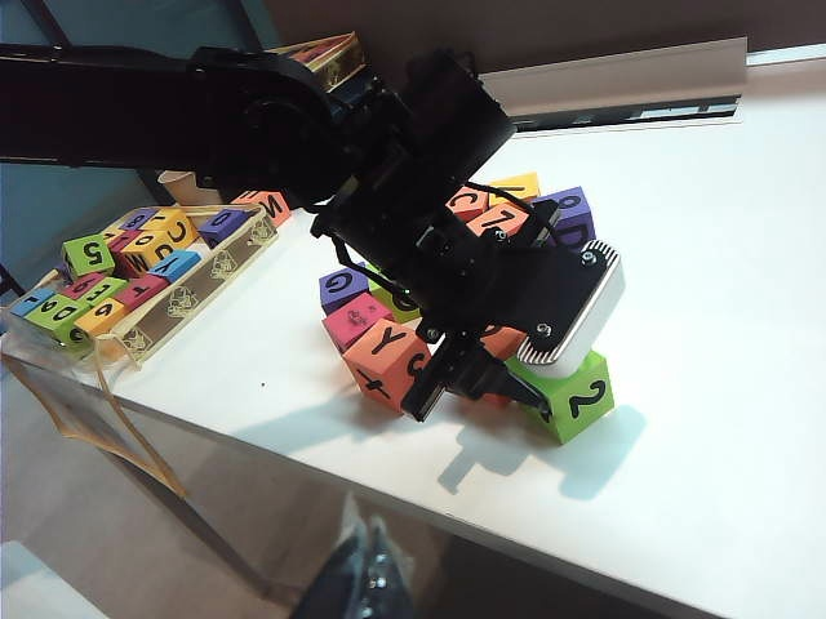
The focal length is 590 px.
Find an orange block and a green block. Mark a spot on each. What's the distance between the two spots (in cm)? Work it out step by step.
Orange block: at (385, 360), depth ≈ 46.4 cm
Green block: at (87, 254), depth ≈ 81.5 cm
Gap in the image plane ≈ 44.7 cm
Depth gap = 81.5 - 46.4 = 35.1 cm
Distance = sqrt(gap in the image plane^2 + depth gap^2) = sqrt(44.7^2 + 35.1^2) = 56.8 cm
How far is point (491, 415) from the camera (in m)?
0.45
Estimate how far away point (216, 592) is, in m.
1.26
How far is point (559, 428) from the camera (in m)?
0.40
